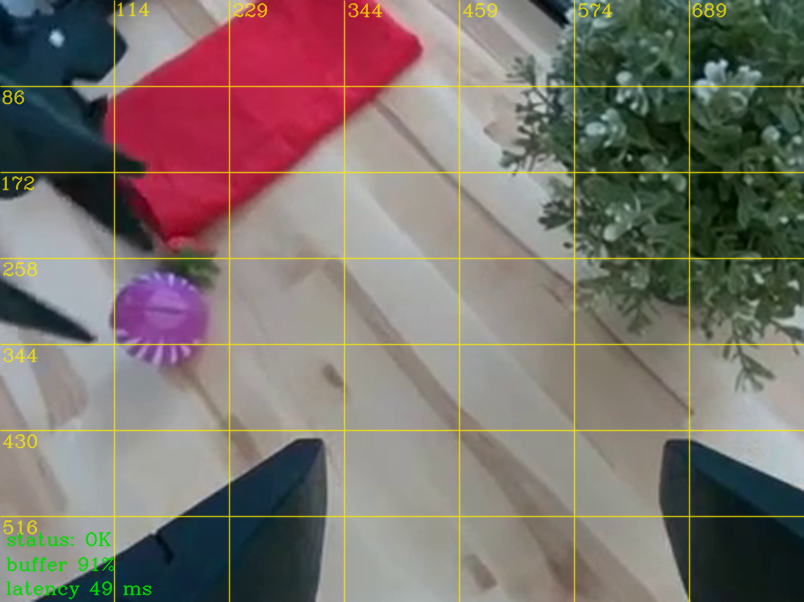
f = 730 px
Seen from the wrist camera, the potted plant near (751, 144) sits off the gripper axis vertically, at 3.3cm up.
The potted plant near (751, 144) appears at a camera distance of 26.8cm.
